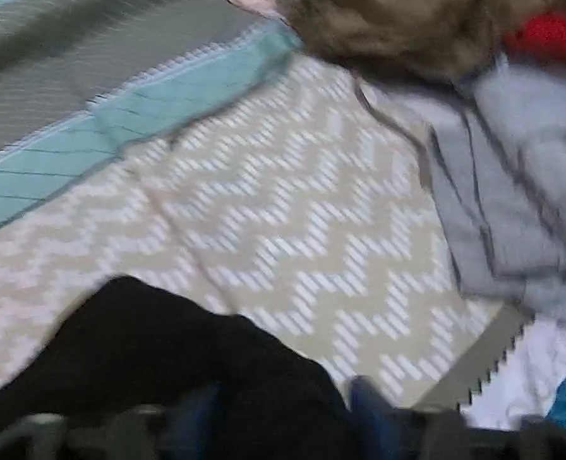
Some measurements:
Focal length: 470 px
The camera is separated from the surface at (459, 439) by 8.0 centimeters.
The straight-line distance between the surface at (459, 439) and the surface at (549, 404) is 17.7 centimeters.
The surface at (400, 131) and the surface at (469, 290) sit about 15.0 centimeters from each other.
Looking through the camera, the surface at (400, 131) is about 35.8 centimeters away.
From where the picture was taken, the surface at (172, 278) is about 27.5 centimeters away.
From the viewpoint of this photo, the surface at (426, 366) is 23.3 centimeters away.
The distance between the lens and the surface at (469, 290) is 26.2 centimeters.
